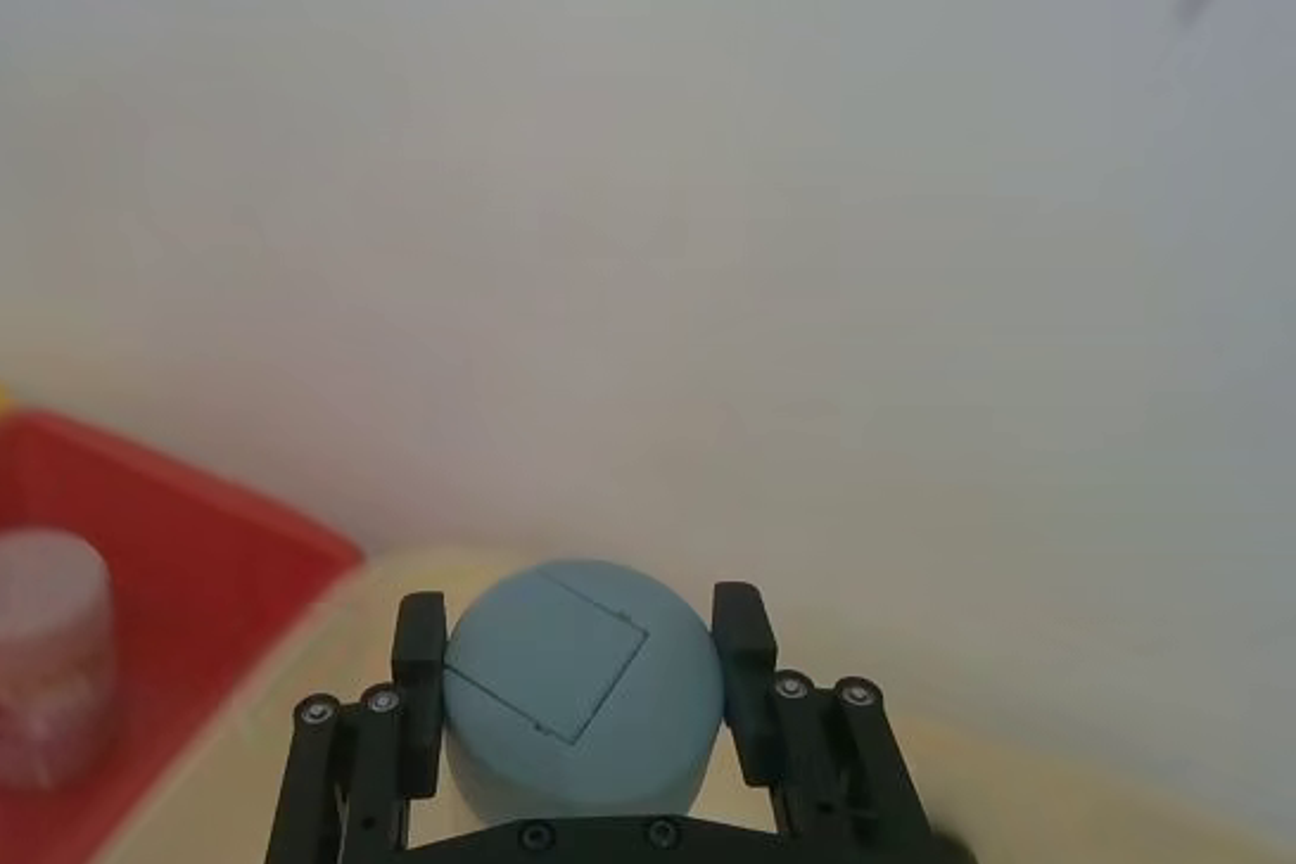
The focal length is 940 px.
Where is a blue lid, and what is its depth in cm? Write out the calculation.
Location: (561, 680)
Edges: (444, 694), (720, 683)
Apparent span = √((720 - 444)² + (694 - 683)²) = 276 px
Real span ≈ 4.6 cm
Depth = focal length × real span / apparent span = 940 × 4.6 / 276 = 15.7 cm
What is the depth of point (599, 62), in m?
0.317
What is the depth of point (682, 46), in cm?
30.4
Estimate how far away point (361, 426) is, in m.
0.435
